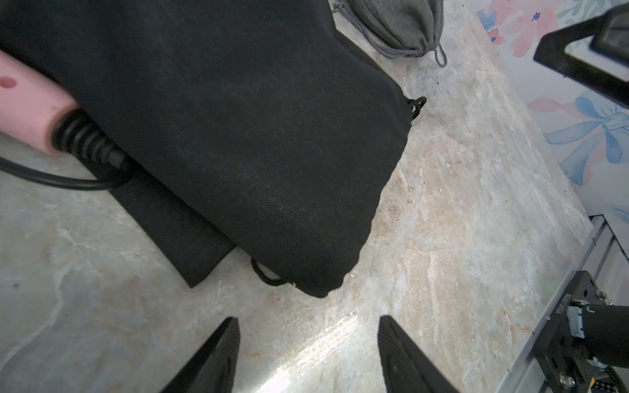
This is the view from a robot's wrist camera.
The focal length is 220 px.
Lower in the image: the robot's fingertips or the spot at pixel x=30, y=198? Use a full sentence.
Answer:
The robot's fingertips are lower in the image.
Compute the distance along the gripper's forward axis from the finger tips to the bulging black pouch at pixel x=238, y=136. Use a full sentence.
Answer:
For the fingertips to be even with the bulging black pouch at pixel x=238, y=136, the arm must advance 5.3 cm.
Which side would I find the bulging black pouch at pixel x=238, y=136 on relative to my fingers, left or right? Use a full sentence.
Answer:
Aligning the TCP with the bulging black pouch at pixel x=238, y=136 requires a shift to the left.
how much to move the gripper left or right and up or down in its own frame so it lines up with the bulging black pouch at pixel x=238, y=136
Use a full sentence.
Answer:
In the gripper's own frame, pointing the fingers straight at the bulging black pouch at pixel x=238, y=136 calls for a shift of 3.7 cm left and 6.4 cm up.
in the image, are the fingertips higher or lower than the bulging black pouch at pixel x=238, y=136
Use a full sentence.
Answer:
In the image, the fingertips appear lower than the bulging black pouch at pixel x=238, y=136.
